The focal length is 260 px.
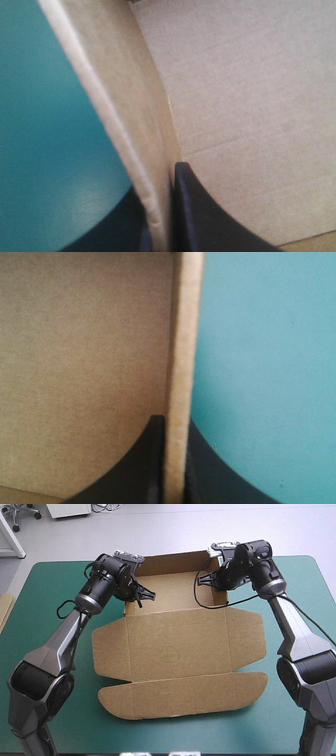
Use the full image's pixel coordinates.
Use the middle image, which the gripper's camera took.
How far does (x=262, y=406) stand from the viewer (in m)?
0.283

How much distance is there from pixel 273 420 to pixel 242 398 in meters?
0.039

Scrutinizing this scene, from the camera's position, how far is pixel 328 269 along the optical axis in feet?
0.956

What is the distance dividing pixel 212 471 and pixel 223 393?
0.220 metres

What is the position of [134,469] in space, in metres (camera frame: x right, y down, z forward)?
(-0.010, 0.030, 0.076)

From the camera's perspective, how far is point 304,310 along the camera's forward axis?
0.950ft

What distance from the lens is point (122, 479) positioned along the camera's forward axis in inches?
2.75

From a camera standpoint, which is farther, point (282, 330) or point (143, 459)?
point (282, 330)

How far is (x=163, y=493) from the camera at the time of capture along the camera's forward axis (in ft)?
0.267

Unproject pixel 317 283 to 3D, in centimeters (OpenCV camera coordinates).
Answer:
(16.7, -9.2, 29.1)

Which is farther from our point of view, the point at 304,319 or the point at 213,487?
the point at 304,319

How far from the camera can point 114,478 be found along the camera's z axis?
7.0 cm

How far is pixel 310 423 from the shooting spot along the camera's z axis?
0.276 metres

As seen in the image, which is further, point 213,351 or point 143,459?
point 213,351

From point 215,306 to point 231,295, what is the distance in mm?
22

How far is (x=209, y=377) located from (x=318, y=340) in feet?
0.406

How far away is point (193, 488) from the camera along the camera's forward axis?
6.8 cm

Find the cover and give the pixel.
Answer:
[89, 357]
